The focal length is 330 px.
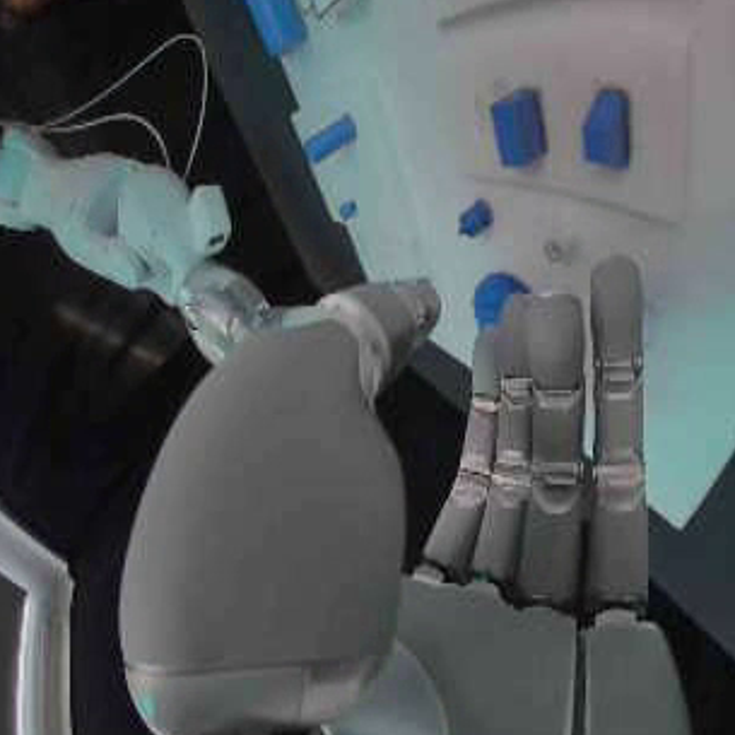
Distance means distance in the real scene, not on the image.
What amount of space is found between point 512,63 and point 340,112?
0.536 feet

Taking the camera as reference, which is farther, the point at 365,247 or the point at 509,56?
the point at 365,247

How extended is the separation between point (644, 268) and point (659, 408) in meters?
0.066

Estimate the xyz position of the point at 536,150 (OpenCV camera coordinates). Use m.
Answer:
(0.066, -0.071, 0.109)

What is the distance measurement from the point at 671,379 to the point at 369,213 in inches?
10.09

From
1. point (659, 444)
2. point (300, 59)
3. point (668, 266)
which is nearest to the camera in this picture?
point (668, 266)

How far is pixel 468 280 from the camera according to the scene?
0.230m

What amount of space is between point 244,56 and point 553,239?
0.421 metres

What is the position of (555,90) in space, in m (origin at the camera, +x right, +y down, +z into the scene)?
(0.067, -0.085, 0.092)

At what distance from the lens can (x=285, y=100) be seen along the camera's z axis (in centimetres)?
31.3

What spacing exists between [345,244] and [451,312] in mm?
200

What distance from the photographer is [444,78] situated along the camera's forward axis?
13.8 centimetres

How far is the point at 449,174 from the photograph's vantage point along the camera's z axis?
18.1cm

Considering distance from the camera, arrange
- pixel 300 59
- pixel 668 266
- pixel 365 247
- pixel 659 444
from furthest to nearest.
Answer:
pixel 365 247, pixel 300 59, pixel 659 444, pixel 668 266

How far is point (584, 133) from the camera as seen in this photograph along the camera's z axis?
8.1 centimetres

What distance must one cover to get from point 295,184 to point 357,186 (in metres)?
0.220

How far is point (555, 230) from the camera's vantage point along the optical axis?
0.451 feet

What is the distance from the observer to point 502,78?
0.109 meters

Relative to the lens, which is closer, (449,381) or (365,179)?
(365,179)

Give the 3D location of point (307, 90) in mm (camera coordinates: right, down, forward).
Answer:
(-58, -201, 256)

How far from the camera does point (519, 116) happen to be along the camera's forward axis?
10.0 cm

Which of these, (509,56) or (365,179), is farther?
(365,179)

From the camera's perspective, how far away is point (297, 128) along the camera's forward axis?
301mm
